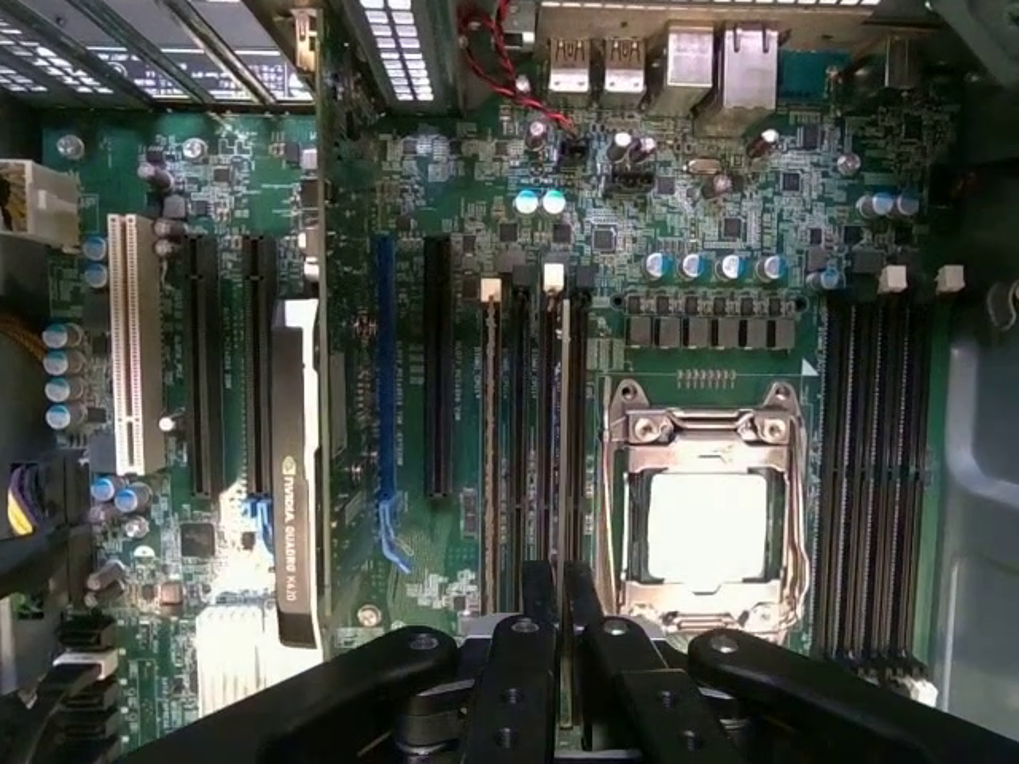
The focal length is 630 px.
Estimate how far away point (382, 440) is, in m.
0.217
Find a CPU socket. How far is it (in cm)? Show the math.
Pixel: (712, 518)
Opposite edges: (624, 510), (803, 510)
Span in pixels = 803 − 624 = 179 px
Physical span ≈ 6.6 cm
Distance from the camera = focal length × physical span / span in pixels = 630 × 6.6 / 179 = 23.2 cm
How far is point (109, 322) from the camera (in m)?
0.212
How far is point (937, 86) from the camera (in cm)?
22.1
